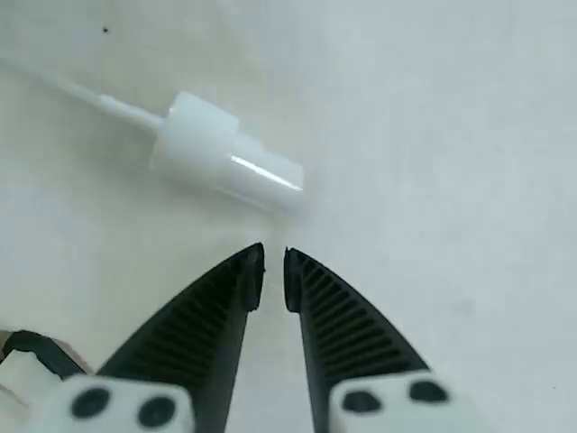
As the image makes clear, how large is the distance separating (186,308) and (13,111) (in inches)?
4.23

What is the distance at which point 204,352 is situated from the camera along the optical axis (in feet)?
0.301

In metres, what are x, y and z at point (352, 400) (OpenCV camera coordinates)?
(0.011, 0.034, 0.077)

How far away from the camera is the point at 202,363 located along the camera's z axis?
0.292 feet

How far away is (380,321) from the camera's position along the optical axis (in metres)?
0.100

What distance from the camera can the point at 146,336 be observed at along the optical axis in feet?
0.305

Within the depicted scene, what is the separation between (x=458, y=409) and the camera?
0.243 ft

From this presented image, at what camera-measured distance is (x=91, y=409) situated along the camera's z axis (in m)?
0.072

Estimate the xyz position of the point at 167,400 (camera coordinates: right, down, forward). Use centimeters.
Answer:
(-2.3, 3.3, 7.4)

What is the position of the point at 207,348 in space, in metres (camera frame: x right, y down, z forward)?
(-0.020, 0.030, 0.093)

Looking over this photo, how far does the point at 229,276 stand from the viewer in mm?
117

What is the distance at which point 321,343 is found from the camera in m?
0.097

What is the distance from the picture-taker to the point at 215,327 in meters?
0.099

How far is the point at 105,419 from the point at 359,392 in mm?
45
